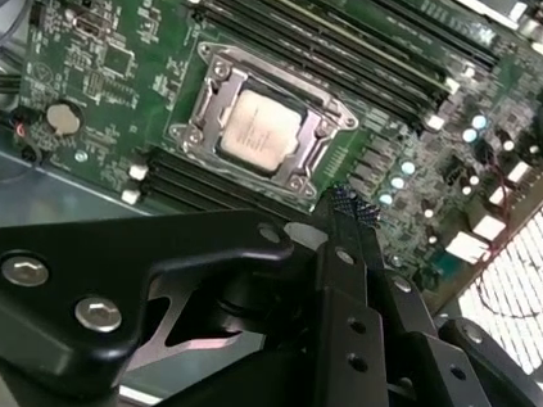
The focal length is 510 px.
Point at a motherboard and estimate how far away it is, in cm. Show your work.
Pixel: (285, 75)
Edge pixels: (28, 112), (538, 112)
Size in pixels = 538 - 28 = 510 px
True size ≈ 31.1 cm
Distance = focal length × true size / size in pixels = 510 × 31.1 / 510 = 31.1 cm
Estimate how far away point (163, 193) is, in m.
0.346
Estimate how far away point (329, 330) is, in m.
0.087
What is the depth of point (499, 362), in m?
0.110
